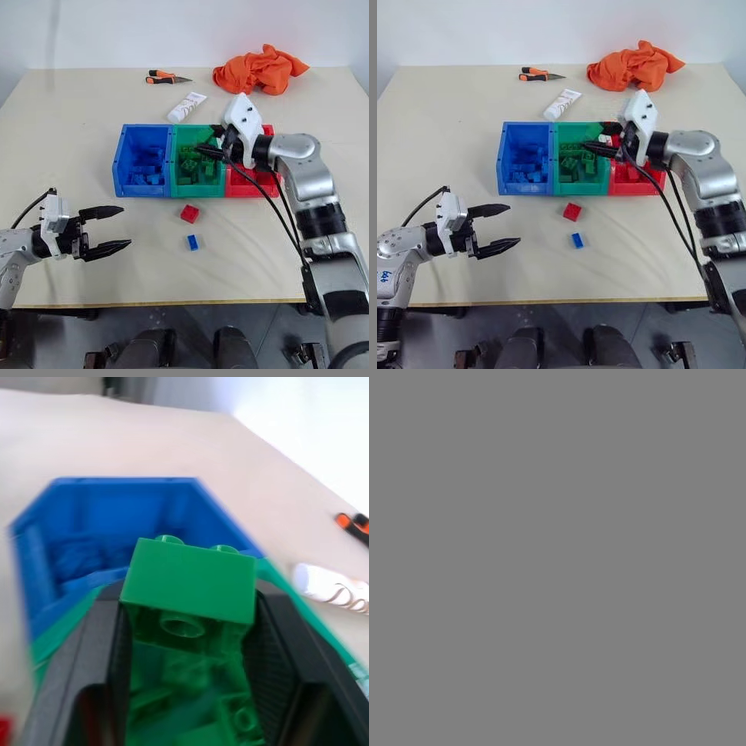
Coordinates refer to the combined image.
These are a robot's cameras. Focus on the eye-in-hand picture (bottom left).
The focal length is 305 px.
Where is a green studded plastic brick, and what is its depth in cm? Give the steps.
Pixel: (187, 580)
Edge pixels: (124, 584), (253, 607)
Size in pixels = √((253 − 124)² + (607 − 584)²) = 131 px
True size ≈ 3.2 cm
Depth = focal length × true size / size in pixels = 305 × 3.2 / 131 = 7.5 cm
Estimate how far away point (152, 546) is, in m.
0.081
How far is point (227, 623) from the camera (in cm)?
7.3
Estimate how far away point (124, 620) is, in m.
0.070
